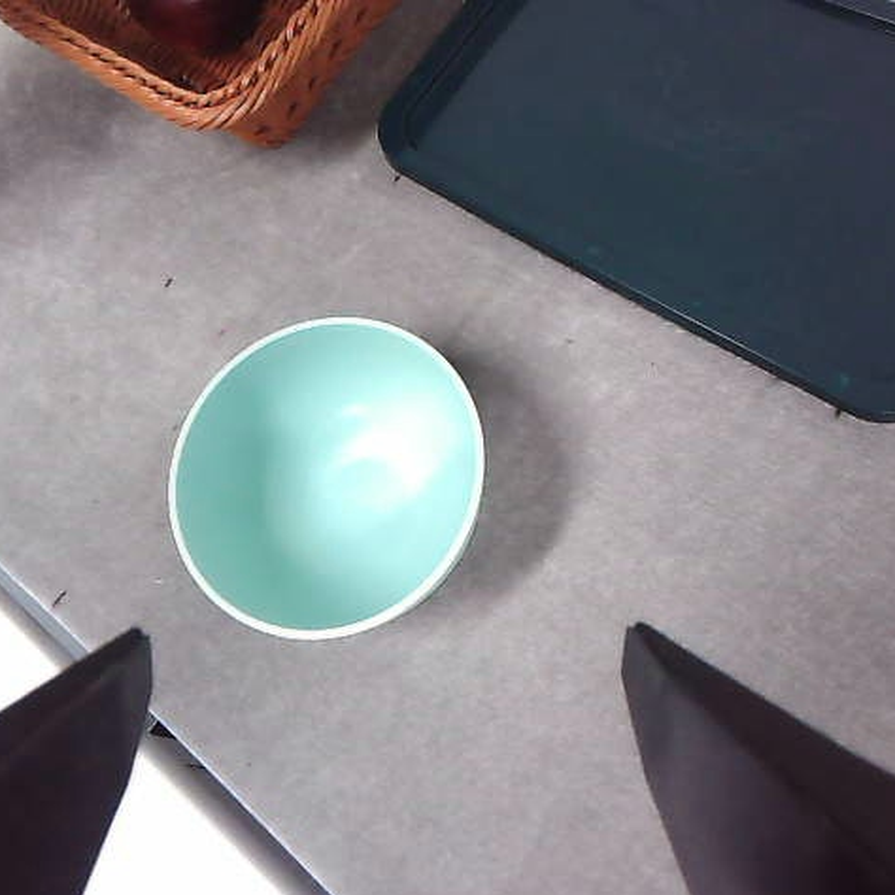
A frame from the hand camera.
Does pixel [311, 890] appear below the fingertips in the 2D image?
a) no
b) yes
b
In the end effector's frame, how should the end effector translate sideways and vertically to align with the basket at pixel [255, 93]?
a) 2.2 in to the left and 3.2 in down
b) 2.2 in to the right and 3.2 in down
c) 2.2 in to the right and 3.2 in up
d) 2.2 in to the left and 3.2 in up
d
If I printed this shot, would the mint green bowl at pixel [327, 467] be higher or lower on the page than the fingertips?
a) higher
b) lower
a
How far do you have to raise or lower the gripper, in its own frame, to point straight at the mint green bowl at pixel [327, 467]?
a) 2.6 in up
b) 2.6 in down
b
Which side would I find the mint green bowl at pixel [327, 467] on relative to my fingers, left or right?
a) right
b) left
b
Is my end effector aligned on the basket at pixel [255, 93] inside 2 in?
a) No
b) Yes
a
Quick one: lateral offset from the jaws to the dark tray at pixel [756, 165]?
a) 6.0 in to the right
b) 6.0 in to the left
a
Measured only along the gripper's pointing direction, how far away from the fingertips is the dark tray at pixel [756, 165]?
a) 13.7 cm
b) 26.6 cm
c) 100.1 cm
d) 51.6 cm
b
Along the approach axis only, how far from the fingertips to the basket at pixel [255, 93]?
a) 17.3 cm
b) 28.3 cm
b
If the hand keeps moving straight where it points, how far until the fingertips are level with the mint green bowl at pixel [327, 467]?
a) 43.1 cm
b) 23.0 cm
b
